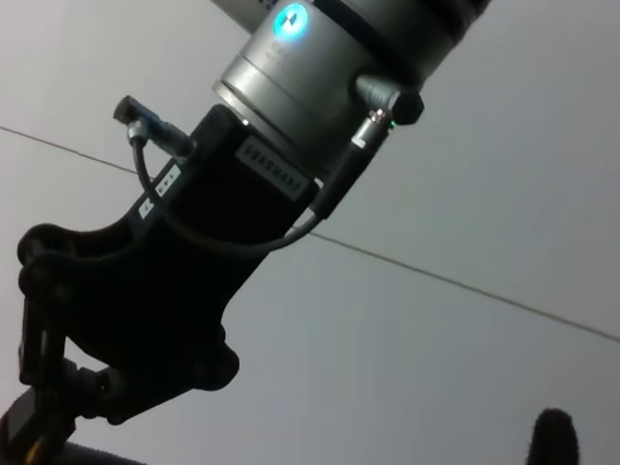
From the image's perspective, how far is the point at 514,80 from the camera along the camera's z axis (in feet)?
2.053

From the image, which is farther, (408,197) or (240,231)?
(408,197)

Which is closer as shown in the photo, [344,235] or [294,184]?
[294,184]

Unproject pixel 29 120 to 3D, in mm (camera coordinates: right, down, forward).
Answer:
(-240, -96, 662)

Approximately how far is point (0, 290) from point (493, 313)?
34.5cm

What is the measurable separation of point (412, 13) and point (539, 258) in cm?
33.2

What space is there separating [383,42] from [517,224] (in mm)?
341

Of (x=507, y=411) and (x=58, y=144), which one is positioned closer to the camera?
(x=507, y=411)

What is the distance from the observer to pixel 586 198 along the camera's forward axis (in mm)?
548

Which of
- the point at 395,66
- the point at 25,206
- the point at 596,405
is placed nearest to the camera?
the point at 395,66

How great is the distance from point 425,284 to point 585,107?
204mm

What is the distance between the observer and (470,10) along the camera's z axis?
0.776 ft

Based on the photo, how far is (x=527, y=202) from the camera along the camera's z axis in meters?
0.553

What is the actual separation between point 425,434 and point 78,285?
0.277 metres

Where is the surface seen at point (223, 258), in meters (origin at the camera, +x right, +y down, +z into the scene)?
(-0.029, 0.009, 0.256)

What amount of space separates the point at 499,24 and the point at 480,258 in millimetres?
248

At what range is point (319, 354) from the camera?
0.501 meters

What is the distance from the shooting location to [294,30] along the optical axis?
0.234 meters

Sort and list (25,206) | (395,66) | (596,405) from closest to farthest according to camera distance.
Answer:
(395,66)
(596,405)
(25,206)

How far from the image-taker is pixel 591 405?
1.522 feet

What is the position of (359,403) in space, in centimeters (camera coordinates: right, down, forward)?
(3.1, 10.6, 47.9)

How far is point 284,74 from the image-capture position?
234mm

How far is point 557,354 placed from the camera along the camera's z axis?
0.484 meters
